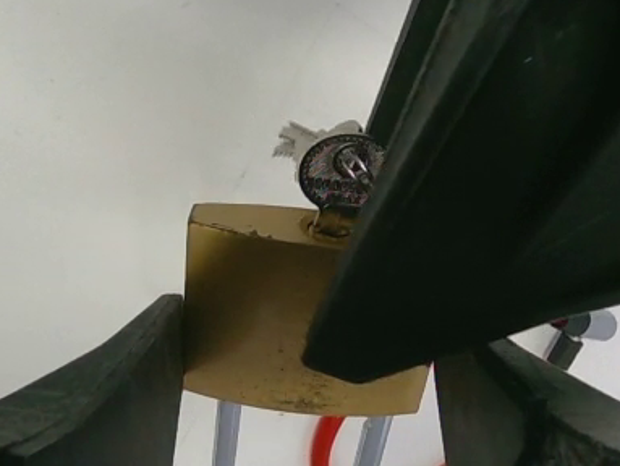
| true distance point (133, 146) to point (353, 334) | 18.9 centimetres |
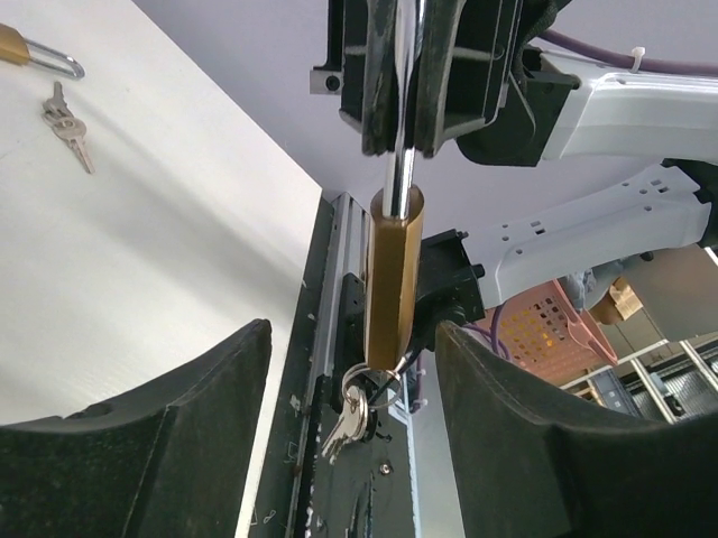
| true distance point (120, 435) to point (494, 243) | 37.3 centimetres |
